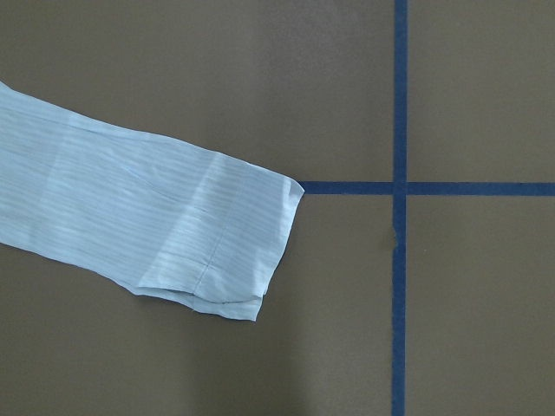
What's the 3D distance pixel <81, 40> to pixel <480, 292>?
37.4 cm.
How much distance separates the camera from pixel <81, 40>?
33.0 cm.
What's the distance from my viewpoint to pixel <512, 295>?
29.8 cm.
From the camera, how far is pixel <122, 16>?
32.8 cm.
